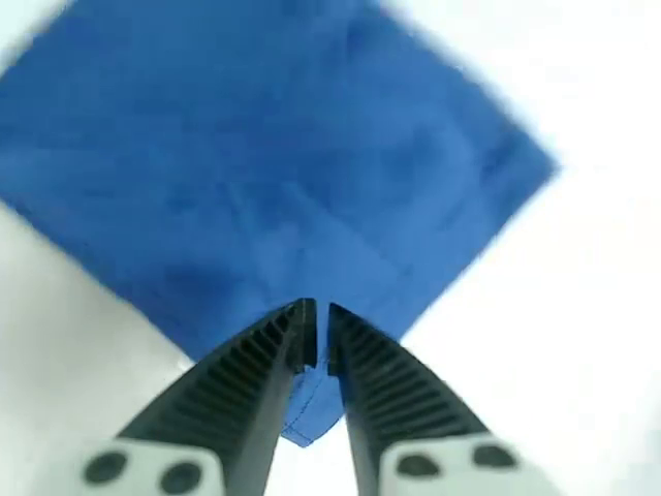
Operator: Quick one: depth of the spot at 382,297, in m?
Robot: Approximately 0.187 m.
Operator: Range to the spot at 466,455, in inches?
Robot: Approximately 3.0 in.
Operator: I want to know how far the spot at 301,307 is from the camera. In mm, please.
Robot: Approximately 126 mm.
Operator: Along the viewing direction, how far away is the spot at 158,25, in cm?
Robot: Approximately 17.8 cm.
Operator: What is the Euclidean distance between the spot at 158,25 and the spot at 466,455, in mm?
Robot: Approximately 180 mm.
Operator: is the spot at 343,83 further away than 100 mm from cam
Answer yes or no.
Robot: Yes.
